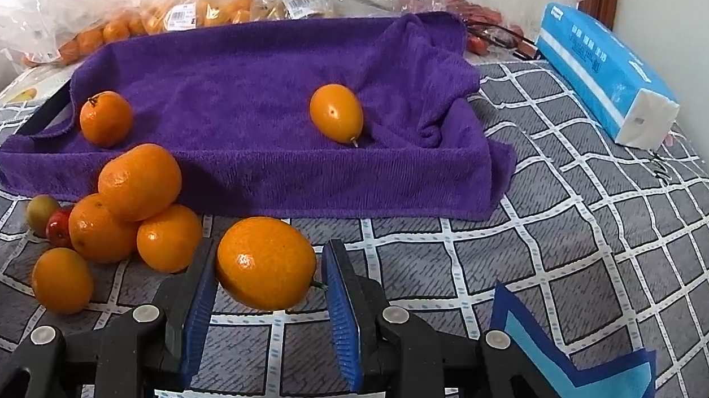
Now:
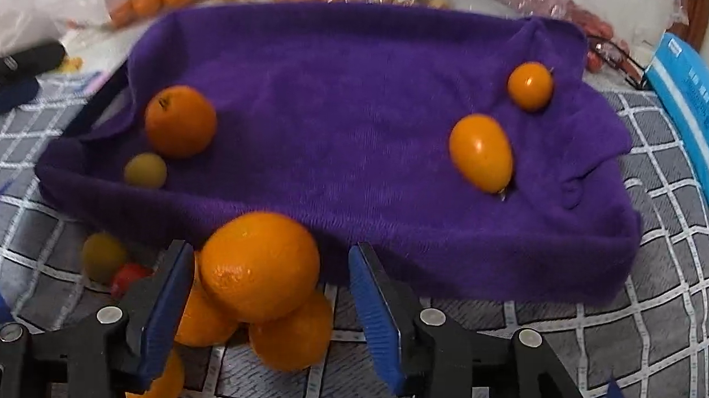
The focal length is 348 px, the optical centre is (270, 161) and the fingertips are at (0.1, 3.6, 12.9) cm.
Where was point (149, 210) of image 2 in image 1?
[75, 171]
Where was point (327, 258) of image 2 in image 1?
[197, 187]
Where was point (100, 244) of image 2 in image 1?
[38, 201]
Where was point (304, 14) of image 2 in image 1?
[211, 37]
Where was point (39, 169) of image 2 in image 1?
out of view
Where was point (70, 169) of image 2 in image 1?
[22, 151]
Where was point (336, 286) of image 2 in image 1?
[212, 215]
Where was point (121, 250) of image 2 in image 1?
[52, 202]
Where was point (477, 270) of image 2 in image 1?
[317, 185]
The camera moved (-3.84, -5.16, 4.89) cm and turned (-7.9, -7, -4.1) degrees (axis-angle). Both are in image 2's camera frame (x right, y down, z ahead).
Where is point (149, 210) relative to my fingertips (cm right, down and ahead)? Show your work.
Same point in image 1: (75, 171)
Lens distortion: noticeable, but triangulation still works here
Corrected for the turn = (75, 171) rotated by (7.9, 7, 4.1) degrees = (128, 112)
Shift in y = 112 − 210 = -98 px
Pixels from centre = 112 − 161 = -49 px
Depth = (focal length × move down − pixels from centre × move ahead) ÷ shift = (348 × (-5.16) − (-49) × 4.89) ÷ (-98) = (-1795.68 − (-239.61)) ÷ (-98) = -1556.07 ÷ (-98) = 15.9 cm
Right of the camera ≈ -5.8 cm
Down from the camera ≈ 2.4 cm
Offset = (right, down, depth) − fingertips = (-5.8, 2.4, 15.9) − (0.1, 3.6, 12.9) = (-5.9, -1.2, 3.0) cm
Between the fingers? no
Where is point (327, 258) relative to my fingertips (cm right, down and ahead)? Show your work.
Same point in image 1: (197, 187)
Lens distortion: small
Corrected for the turn = (197, 187) rotated by (7.9, 7, 4.1) degrees = (241, 135)
Shift in y = 135 − 258 = -123 px
Pixels from centre = 135 − 161 = -26 px
Depth = (focal length × move down − pixels from centre × move ahead) ÷ shift = (348 × (-5.16) − (-26) × 4.89) ÷ (-123) = (-1795.68 − (-127.14)) ÷ (-123) = -1668.54 ÷ (-123) = 13.6 cm
Right of the camera ≈ 2.3 cm
Down from the camera ≈ 4.0 cm
Offset = (right, down, depth) − fingertips = (2.3, 4.0, 13.6) − (0.1, 3.6, 12.9) = (2.2, 0.4, 0.7) cm
Between the fingers? maybe
